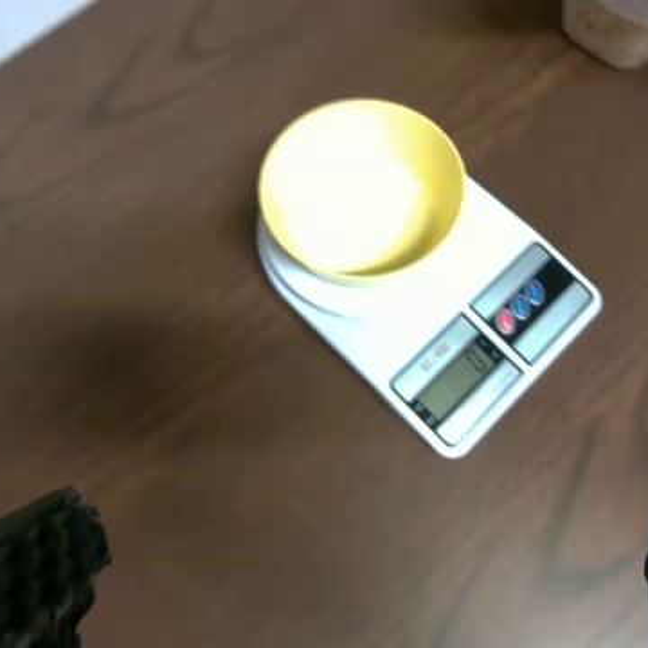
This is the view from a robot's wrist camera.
- The pale-yellow bowl width?
- 0.115 metres
- How far into the scene is the pale-yellow bowl, counting from the camera?
- 0.379 metres
- What is the true 3D distance from the pale-yellow bowl at <364, 173> to the display at <468, 369>?
- 0.142 metres
